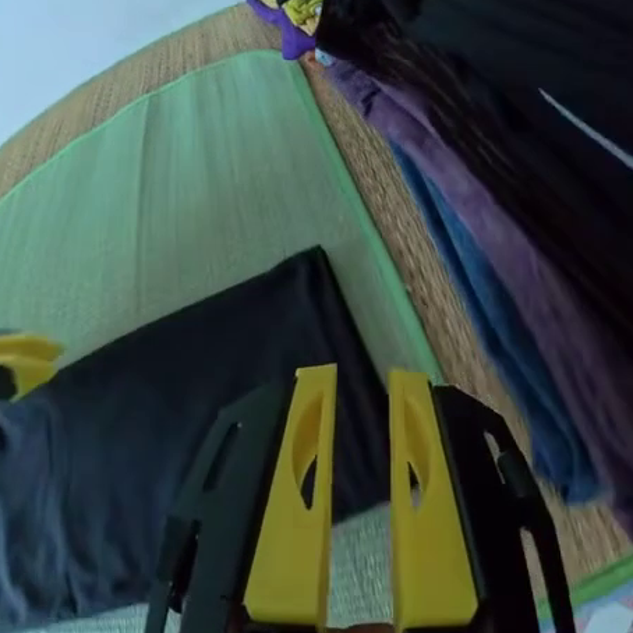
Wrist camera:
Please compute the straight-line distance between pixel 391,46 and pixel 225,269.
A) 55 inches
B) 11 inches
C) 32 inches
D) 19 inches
B) 11 inches

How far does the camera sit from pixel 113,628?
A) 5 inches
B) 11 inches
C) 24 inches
B) 11 inches

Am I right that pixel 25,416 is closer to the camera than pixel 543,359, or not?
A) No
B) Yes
A) No

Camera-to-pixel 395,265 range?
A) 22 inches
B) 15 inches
B) 15 inches

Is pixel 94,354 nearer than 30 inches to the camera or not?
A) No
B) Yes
B) Yes

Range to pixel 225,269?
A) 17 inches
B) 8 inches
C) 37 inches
A) 17 inches

